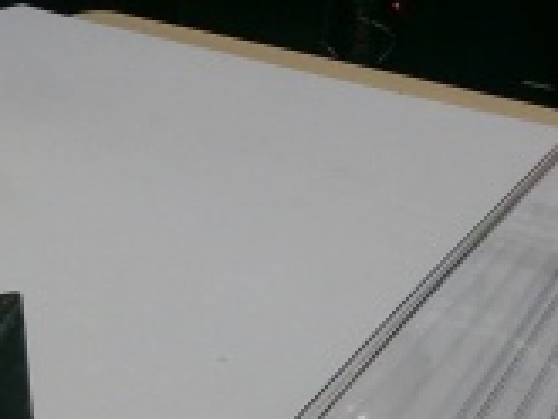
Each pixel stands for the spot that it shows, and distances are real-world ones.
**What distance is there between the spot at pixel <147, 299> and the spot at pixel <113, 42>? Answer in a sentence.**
Measured in 3D, the distance from the spot at pixel <147, 299> to the spot at pixel <113, 42> is 36.8 centimetres.

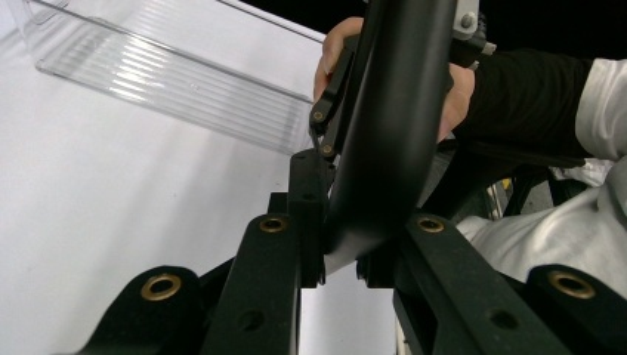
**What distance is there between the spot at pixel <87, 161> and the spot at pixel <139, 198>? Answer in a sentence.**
Measured in 3D, the distance from the spot at pixel <87, 161> to the spot at pixel <139, 198> is 5.1 centimetres.

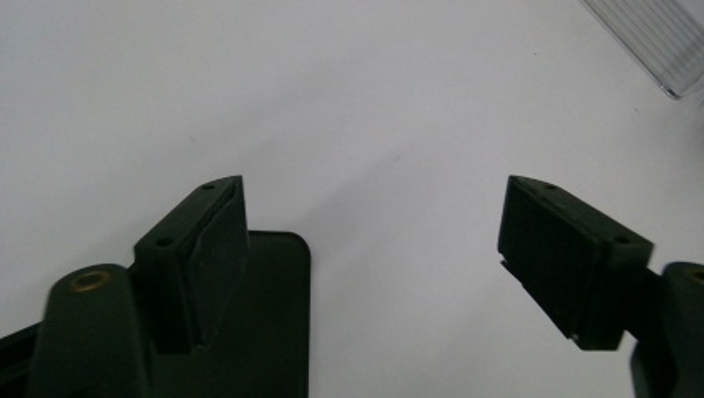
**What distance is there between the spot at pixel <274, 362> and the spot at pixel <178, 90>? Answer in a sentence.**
Measured in 3D, the distance from the spot at pixel <274, 362> to the spot at pixel <178, 90> is 14.7 centimetres.

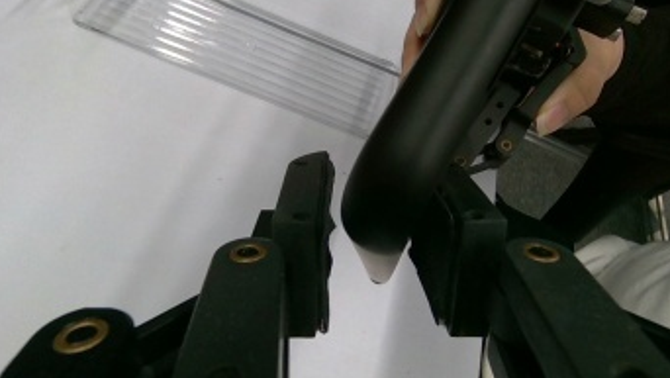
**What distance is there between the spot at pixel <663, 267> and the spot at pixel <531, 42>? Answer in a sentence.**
Measured in 3D, the distance from the spot at pixel <663, 267> to the spot at pixel <531, 42> is 22.4 centimetres.

